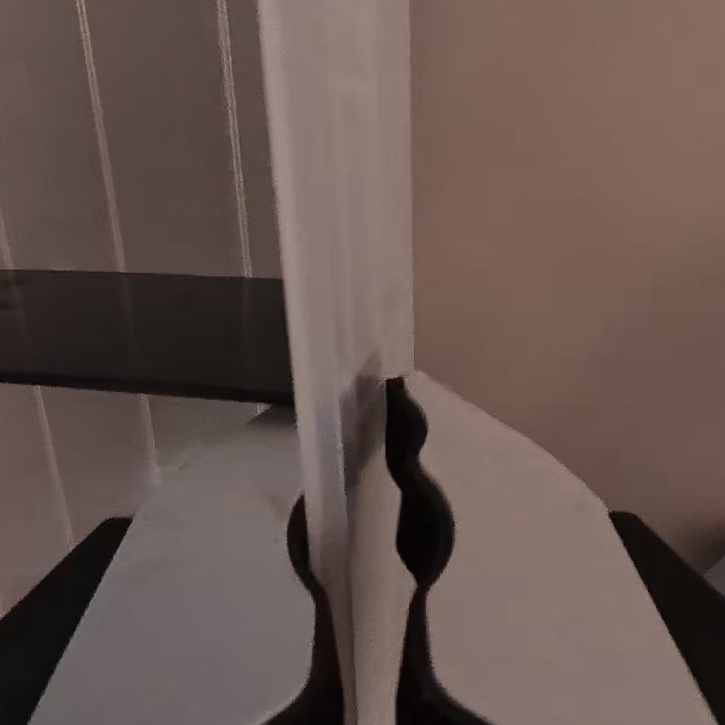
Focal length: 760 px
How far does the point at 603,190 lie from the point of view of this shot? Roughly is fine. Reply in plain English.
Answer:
The z-distance from the camera to the point at 603,190 is 18 centimeters.
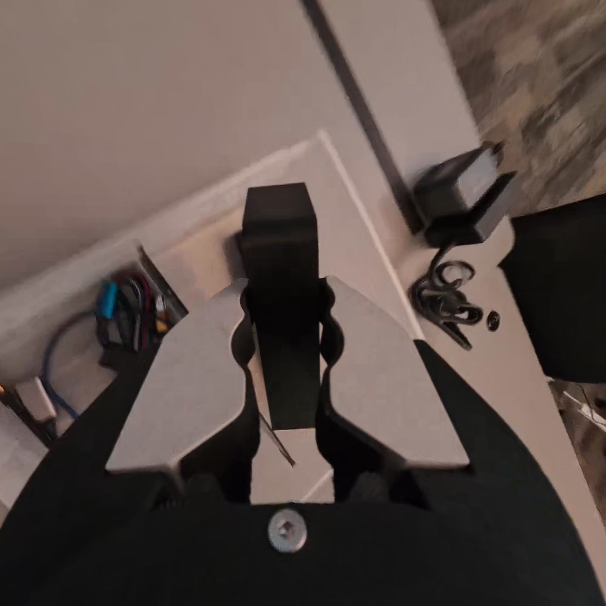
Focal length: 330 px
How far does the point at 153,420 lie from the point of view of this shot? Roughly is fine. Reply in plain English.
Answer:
The z-distance from the camera to the point at 153,420 is 7 centimeters.
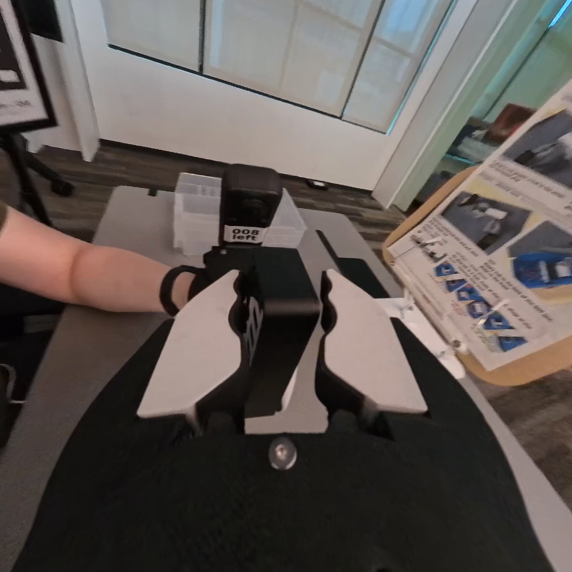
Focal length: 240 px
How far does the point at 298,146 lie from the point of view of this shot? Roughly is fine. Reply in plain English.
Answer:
The z-distance from the camera to the point at 298,146 is 286 centimeters.
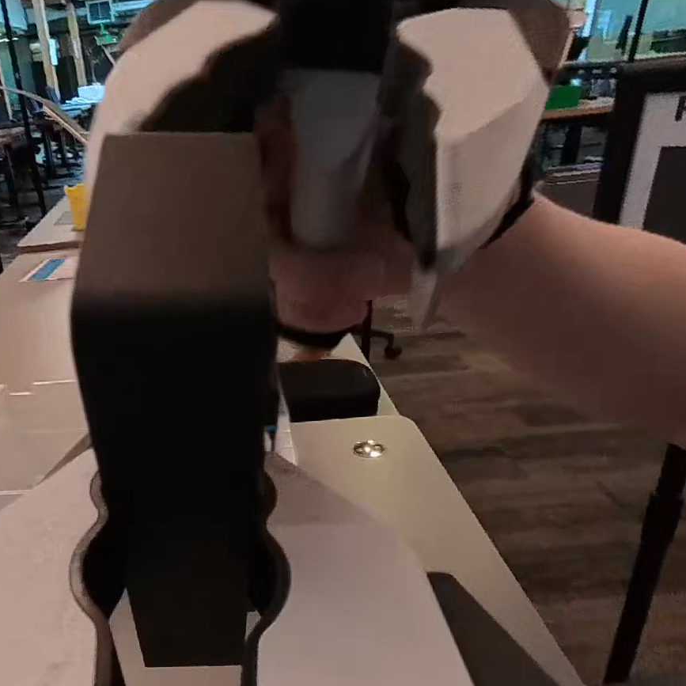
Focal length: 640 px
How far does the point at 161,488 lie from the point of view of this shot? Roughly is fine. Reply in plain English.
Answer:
The z-distance from the camera to the point at 161,488 is 9 centimeters.
